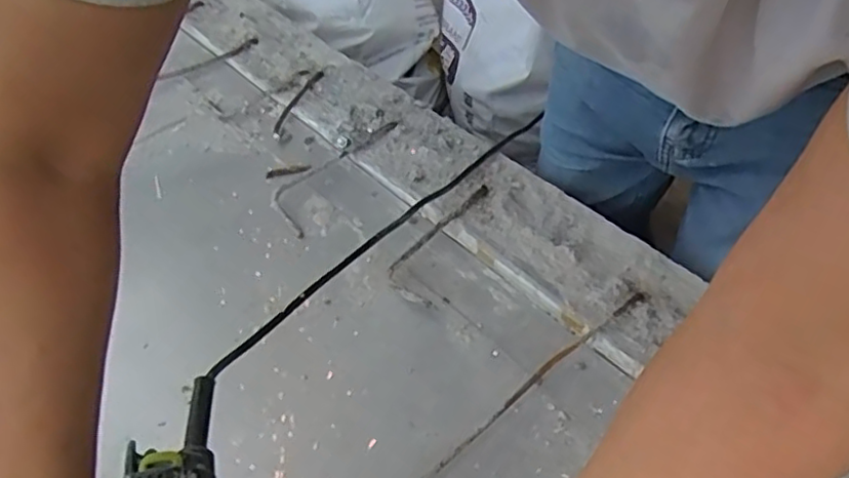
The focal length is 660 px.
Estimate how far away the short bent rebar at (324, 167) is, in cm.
74.7
